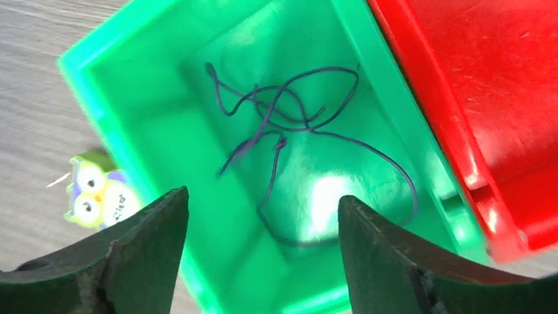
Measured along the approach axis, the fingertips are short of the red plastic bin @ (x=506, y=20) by 3 inches.
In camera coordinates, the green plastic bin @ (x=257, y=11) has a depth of 8 inches.
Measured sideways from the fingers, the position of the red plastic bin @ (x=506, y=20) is 5 inches right.
